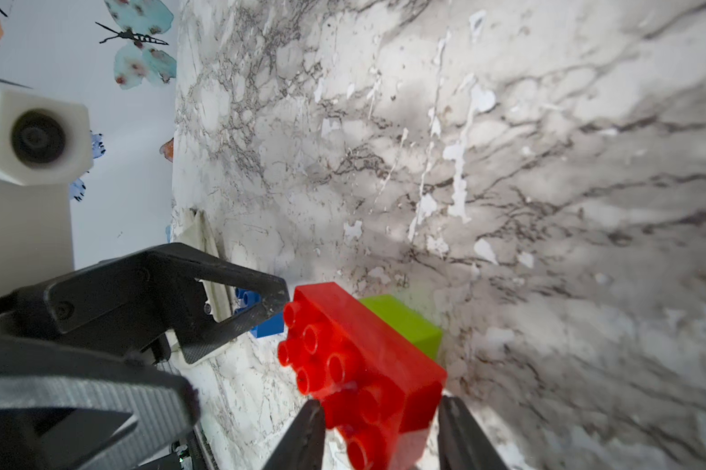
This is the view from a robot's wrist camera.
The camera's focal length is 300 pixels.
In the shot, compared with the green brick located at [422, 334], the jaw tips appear lower.
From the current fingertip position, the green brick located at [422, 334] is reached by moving 0.02m to the right, 0.01m up and 0.02m forward.
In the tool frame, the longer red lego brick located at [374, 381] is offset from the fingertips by 0.00m to the left, 0.02m up and 0.00m back.
